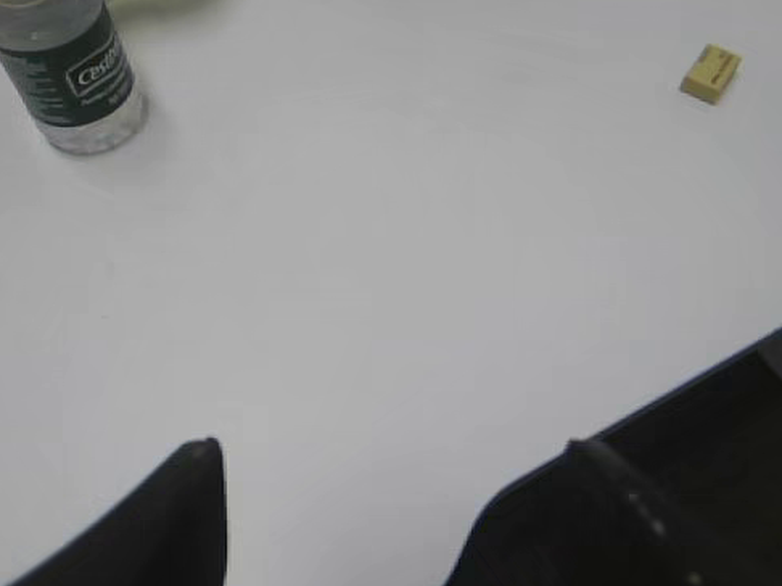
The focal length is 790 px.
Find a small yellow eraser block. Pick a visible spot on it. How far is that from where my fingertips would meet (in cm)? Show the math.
Where the fingertips would meet: at (390, 519), depth ≈ 12.0 cm
Small yellow eraser block: at (713, 71), depth ≈ 44.0 cm
Ahead = object depth − fingertip depth = 44.0 − 12.0 = 32.0 cm
Right of the fingertips ≈ 18.6 cm
Down from the fingertips ≈ -15.3 cm
Distance = √(ahead² + right² + down²) = √(32.0² + 18.6² + (-15.3)²) = 40.1 cm
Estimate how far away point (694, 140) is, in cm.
43.0
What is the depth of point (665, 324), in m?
0.372
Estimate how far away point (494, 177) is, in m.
0.419
